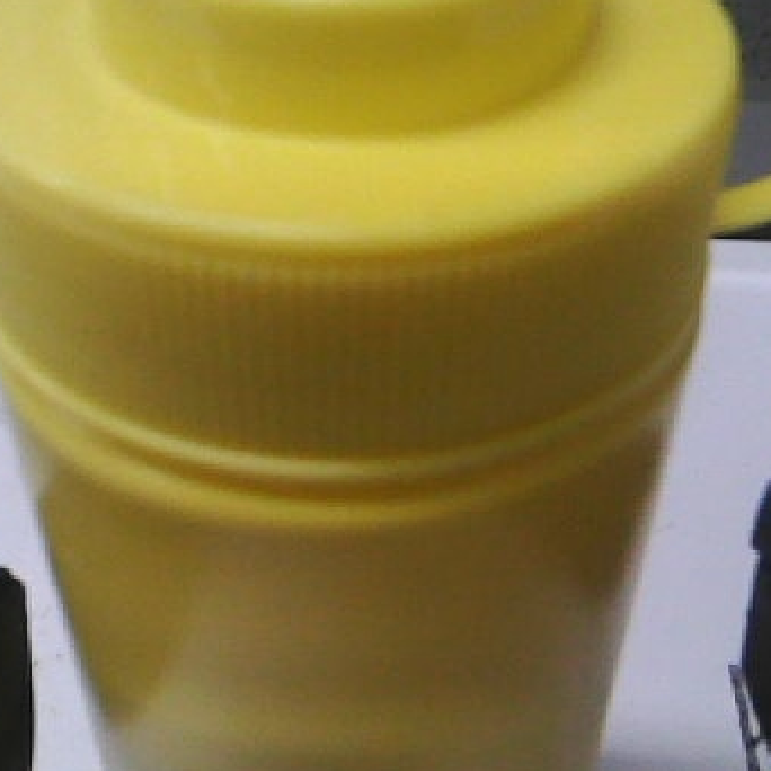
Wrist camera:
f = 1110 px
How far to the left or right of where the gripper is pointing is the bottle? No need to be exact. Reply in plain English.
About 4 mm left.
My camera shows the bottle; should I move up or down in this frame to point straight at it? Reply in plain English.
Direction: up.
What is the depth value of the bottle? No need to be exact. Reply in plain English.
77 mm from the camera.
